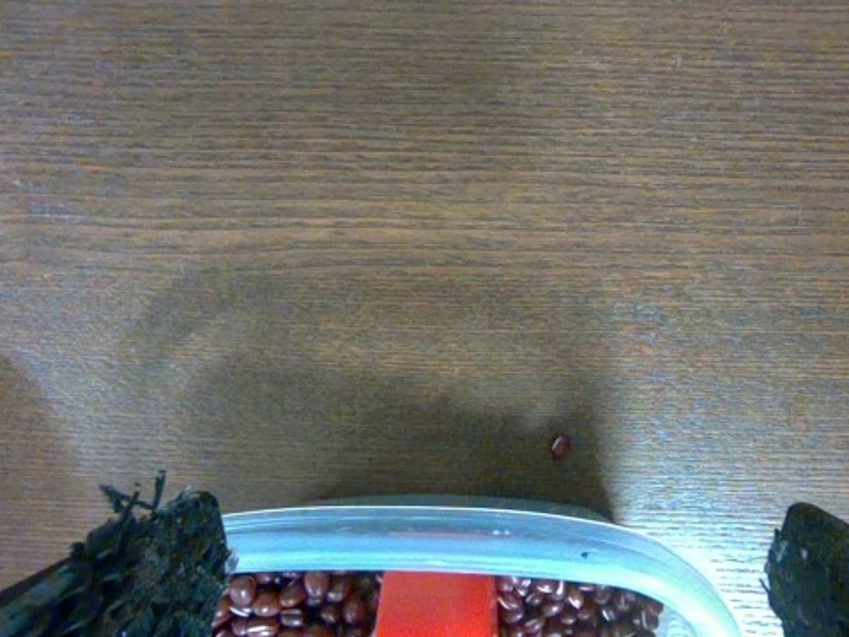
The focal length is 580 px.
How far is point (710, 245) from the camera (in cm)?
19.5
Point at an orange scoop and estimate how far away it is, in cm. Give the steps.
Position in the image: (437, 604)
Opposite edges: (379, 604), (494, 604)
Size in the image = 494 - 379 = 115 px
Actual size: about 3.1 cm
Distance = focal length * actual size / size in the image = 580 * 3.1 / 115 = 15.6 cm
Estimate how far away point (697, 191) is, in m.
0.194
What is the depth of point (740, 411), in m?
0.199
